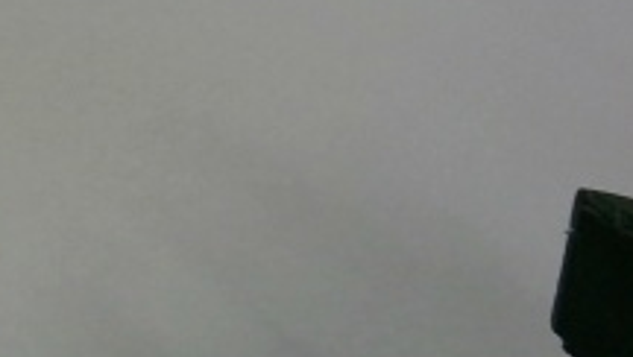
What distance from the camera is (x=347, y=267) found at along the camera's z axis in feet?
0.512

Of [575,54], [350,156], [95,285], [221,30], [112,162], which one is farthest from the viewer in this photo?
[575,54]

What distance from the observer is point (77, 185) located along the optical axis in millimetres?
153

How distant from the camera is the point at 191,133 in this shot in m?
0.174

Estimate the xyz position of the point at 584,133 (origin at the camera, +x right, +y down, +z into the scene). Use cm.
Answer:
(8.0, -1.4, 20.9)

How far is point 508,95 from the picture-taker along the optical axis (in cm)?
21.4

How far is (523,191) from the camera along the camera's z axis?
18.6 cm

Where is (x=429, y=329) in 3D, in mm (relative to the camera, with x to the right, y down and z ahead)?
(25, 34, 150)

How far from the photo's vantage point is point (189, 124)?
17.6 cm

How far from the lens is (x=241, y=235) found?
0.155 metres

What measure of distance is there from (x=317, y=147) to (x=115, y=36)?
0.243ft

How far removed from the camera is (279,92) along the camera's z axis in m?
0.192

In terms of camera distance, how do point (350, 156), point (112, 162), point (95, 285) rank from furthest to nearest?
point (350, 156) > point (112, 162) > point (95, 285)

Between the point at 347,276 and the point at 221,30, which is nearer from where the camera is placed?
the point at 347,276

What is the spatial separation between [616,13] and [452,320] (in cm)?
16.6

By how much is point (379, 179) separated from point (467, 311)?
0.042m

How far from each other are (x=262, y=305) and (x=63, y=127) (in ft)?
0.242

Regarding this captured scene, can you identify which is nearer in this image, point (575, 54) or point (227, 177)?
point (227, 177)

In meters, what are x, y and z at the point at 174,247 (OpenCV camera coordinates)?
(-0.034, 0.016, 0.148)

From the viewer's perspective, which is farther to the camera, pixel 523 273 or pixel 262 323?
pixel 523 273

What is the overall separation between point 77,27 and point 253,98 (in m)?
0.062

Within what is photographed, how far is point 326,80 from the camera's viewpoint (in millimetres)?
201

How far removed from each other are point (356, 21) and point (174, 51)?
0.217 ft
